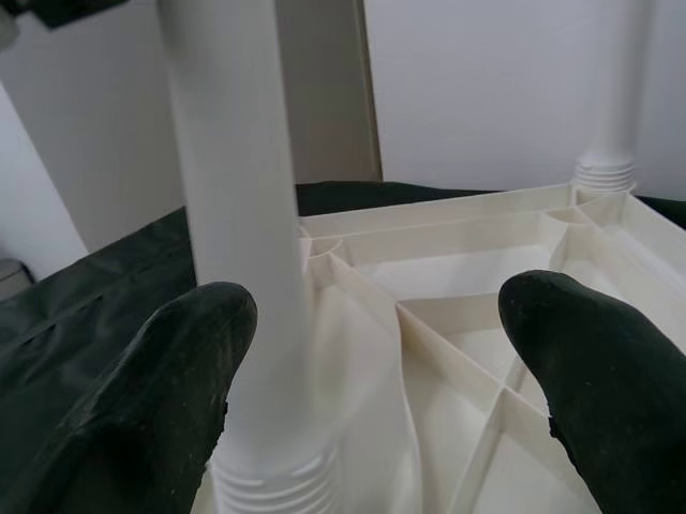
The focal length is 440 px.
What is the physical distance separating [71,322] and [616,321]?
43.8 centimetres

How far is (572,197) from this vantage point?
0.392m

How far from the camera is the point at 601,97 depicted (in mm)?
355

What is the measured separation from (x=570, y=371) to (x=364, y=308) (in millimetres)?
241

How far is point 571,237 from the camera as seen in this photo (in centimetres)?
35.2

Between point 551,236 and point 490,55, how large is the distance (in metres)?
0.181

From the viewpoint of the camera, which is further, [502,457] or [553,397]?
[502,457]

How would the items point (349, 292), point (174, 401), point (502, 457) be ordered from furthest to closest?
point (349, 292) → point (502, 457) → point (174, 401)

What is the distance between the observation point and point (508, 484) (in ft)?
0.615

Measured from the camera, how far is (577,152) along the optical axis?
0.378 meters

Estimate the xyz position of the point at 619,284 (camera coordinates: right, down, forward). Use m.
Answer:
(0.196, 0.023, 0.306)

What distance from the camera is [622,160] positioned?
35.7 centimetres

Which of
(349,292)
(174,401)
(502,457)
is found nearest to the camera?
(174,401)

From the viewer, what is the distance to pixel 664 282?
0.276 metres

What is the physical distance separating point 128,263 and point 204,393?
1.556 ft

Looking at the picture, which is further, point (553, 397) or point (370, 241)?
point (370, 241)

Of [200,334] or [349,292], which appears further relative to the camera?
[349,292]

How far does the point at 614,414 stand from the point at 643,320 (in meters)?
0.020

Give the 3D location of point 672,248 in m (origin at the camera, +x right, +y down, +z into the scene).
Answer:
(0.242, -0.003, 0.317)

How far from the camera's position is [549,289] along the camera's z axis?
3.43 inches

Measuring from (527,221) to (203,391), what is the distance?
0.352m

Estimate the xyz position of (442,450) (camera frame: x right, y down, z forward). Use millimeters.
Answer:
(46, 93, 203)

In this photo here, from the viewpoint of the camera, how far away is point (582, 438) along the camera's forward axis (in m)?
0.073
